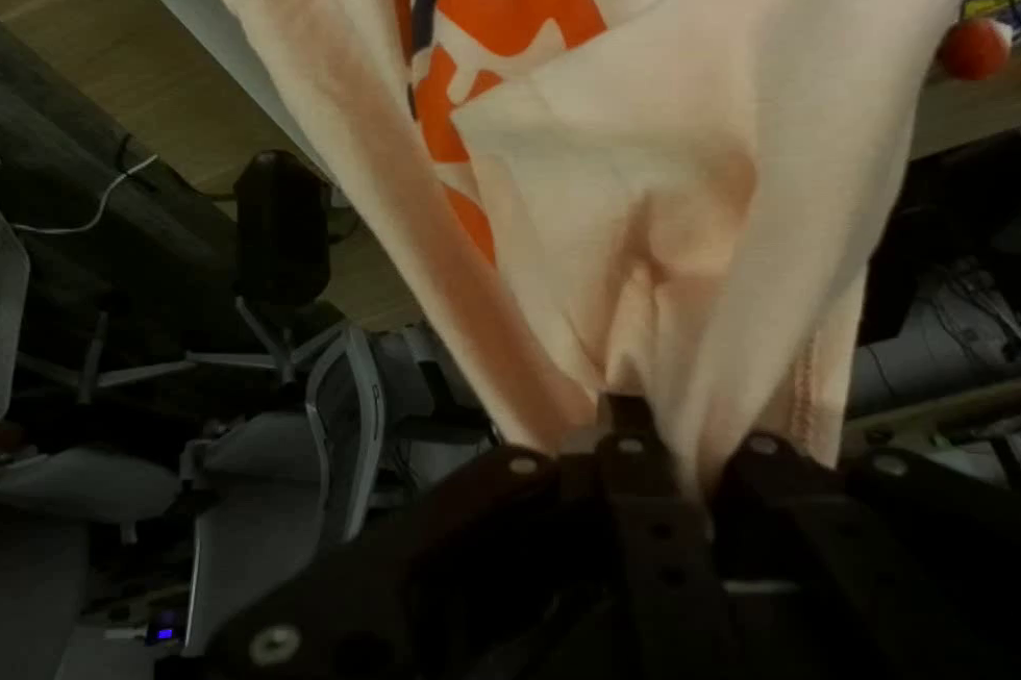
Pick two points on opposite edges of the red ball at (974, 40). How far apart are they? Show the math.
Actual span ≈ 7.3 cm
Opposite edges: (974, 19), (974, 79)
Span in the image = 79 - 19 = 60 px
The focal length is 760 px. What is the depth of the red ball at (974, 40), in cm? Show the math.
Depth = focal length · actual span / span in the image = 760 · 7.3 / 60 = 92.5 cm
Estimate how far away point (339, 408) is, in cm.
207.4
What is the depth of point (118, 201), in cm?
204.5
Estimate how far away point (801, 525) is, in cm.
9.8
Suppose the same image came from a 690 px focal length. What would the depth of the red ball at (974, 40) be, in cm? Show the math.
Depth = focal length · actual span / span in the image = 690 · 7.3 / 60 = 84.0 cm
